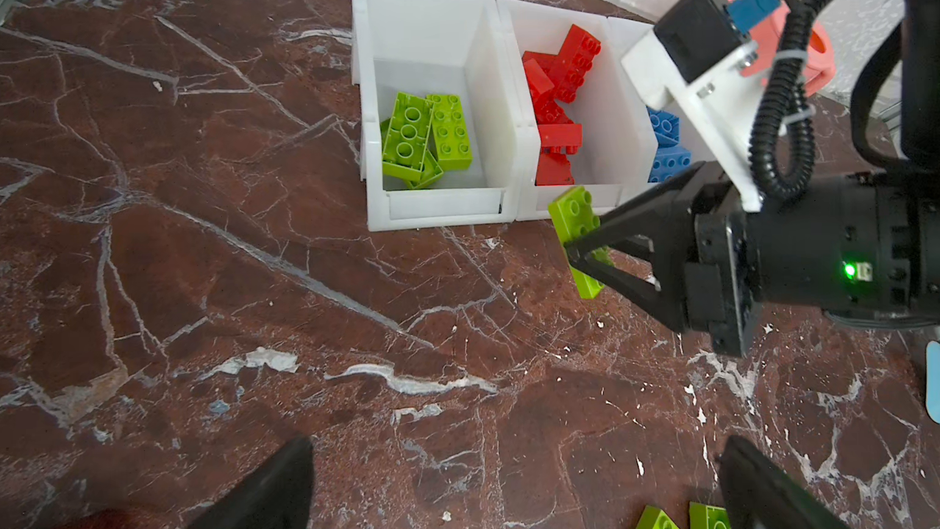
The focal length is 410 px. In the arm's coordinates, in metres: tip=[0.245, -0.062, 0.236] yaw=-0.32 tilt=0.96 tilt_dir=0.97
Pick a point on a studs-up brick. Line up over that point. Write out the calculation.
Studs-up brick: pixel (406, 140)
Going straight down, the gripper lands at: (393, 446)
Error right in the image ≈ -0.019 m, after correcting for the viewing angle (in raw pixels, the point is right of the landing spot)
Error up in the image ≈ 0.209 m
Image right, in the arm's axes = (cos(yaw), sin(yaw)) = (cos(-0.32), sin(-0.32)) = (0.949, -0.315)
Image up, in the arm's axes = (-sin(yaw), cos(yaw)) = (0.315, 0.949)
Move = error right * image right + error up * image up = -0.019 * (0.949, -0.315) + 0.209 * (0.315, 0.949) = (0.048, 0.204) m
Goal = tip + move = (0.245, -0.062) + (0.048, 0.204) = (0.293, 0.142) m
Length of the move = sqrt(0.048^2 + 0.204^2) = 0.210 m
Already lined up (within 0.02 m)? 0.210 >= 0.02, so no
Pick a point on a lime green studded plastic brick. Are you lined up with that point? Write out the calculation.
Lime green studded plastic brick: pixel (451, 136)
Going straight down, the gripper lands at: (393, 446)
Error right in the image ≈ 0.021 m
Error up in the image ≈ 0.231 m
Image right, in the arm's axes = (cos(yaw), sin(yaw)) = (cos(-0.32), sin(-0.32)) = (0.949, -0.315)
Image up, in the arm's axes = (-sin(yaw), cos(yaw)) = (0.315, 0.949)
Move = error right * image right + error up * image up = 0.021 * (0.949, -0.315) + 0.231 * (0.315, 0.949) = (0.093, 0.213) m
Goal = tip + move = (0.245, -0.062) + (0.093, 0.213) = (0.338, 0.151) m
Length of the move = sqrt(0.093^2 + 0.213^2) = 0.232 m
Lined up (within 0.02 m)? 0.232 >= 0.02, so no
